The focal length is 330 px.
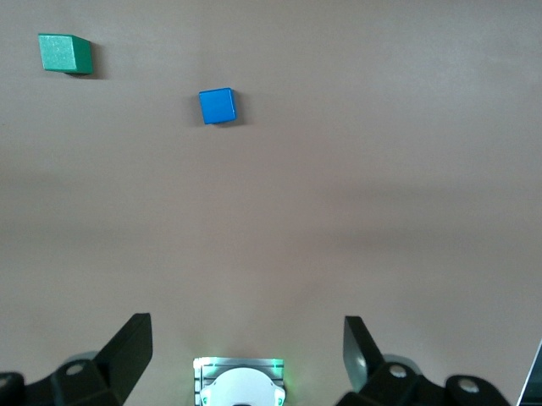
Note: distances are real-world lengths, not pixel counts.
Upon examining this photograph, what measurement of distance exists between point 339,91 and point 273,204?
0.744 feet

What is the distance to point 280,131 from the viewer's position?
0.57 m

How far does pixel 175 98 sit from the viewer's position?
54.8cm

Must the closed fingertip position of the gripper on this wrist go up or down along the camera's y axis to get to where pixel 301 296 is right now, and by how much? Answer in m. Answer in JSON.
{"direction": "down", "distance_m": 0.128}

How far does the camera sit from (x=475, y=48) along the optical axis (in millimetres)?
540

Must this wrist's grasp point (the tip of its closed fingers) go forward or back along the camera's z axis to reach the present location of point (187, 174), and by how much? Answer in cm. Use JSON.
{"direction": "forward", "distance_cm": 42.2}

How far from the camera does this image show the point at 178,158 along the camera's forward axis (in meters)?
0.58

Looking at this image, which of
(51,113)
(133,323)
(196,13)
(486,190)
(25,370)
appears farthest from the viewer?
(25,370)

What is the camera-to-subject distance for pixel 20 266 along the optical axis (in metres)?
0.63

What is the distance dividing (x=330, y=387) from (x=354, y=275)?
0.29m

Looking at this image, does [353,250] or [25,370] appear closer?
[353,250]

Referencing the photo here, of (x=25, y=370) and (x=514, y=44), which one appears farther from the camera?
(x=25, y=370)

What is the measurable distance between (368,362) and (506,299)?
29.53 inches

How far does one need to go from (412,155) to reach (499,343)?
48.8 centimetres

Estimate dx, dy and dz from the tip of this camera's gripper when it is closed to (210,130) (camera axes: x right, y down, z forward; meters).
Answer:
(-0.097, -0.187, 0.401)

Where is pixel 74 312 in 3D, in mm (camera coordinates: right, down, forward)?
(-405, 220, 661)

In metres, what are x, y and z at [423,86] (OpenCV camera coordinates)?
(0.256, -0.201, 0.556)

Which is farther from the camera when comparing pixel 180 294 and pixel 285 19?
pixel 180 294

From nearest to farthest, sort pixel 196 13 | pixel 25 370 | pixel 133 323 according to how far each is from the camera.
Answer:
pixel 133 323 → pixel 196 13 → pixel 25 370

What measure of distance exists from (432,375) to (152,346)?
787 millimetres

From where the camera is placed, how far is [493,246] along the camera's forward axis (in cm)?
64.9

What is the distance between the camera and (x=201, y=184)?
593 millimetres

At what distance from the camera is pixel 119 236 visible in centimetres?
61.6

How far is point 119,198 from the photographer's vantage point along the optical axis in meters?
0.59

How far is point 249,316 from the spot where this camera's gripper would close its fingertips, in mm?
543

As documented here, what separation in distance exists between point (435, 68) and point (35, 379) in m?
1.01

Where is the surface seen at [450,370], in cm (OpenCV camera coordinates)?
(40.2, 37.9, 73.7)
